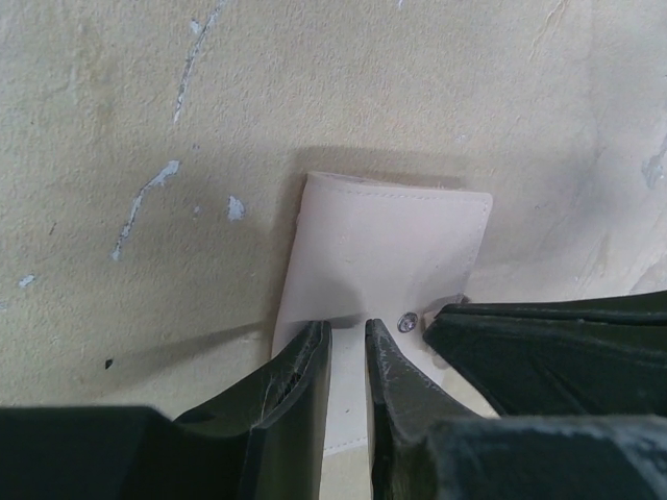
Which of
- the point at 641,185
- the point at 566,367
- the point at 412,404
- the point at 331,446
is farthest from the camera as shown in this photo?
the point at 641,185

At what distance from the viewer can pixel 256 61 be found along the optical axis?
12.1cm

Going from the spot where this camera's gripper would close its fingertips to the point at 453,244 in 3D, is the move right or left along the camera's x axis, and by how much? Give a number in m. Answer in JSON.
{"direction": "right", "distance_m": 0.041}

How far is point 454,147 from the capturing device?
0.170 metres

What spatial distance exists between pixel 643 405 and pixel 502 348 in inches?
1.61

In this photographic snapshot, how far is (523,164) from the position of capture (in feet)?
0.641

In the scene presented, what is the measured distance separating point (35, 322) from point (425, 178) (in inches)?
5.08

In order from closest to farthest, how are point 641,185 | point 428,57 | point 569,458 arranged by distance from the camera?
point 569,458
point 428,57
point 641,185

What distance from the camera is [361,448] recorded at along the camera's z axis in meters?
0.210

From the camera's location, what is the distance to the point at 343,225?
0.144 m

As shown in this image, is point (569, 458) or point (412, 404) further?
point (412, 404)

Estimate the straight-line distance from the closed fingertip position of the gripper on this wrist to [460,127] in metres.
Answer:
0.088

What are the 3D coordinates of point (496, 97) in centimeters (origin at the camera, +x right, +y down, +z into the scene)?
(6.5, -6.0, 17.2)

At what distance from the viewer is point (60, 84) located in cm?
10.2

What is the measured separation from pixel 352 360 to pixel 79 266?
3.74 inches

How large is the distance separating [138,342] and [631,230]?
297 mm

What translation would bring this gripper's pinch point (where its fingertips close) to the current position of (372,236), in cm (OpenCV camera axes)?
(0.9, -3.1, 0.2)

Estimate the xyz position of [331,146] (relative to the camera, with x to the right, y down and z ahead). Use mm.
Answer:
(0, -33, 143)

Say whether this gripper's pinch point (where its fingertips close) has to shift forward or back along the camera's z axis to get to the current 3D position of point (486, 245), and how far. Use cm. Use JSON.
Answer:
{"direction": "forward", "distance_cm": 5.5}

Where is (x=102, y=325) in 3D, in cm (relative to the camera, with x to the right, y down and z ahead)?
(-6.2, 2.1, 12.6)

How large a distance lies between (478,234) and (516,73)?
0.219 ft

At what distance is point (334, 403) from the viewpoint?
173 mm

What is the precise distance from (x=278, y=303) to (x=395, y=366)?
6.5cm

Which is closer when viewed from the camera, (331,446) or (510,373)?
(510,373)

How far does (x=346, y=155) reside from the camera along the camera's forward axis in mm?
147

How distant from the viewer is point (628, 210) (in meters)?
0.270

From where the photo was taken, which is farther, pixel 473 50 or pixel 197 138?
pixel 473 50
